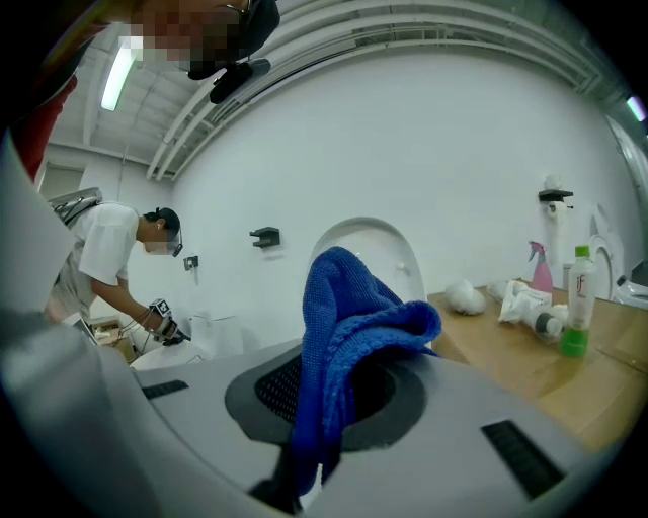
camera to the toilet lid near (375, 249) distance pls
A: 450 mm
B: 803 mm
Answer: A: 450 mm
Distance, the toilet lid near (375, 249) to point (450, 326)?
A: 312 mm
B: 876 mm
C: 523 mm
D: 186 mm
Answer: A: 312 mm
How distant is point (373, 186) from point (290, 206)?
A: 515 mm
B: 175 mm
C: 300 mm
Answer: A: 515 mm
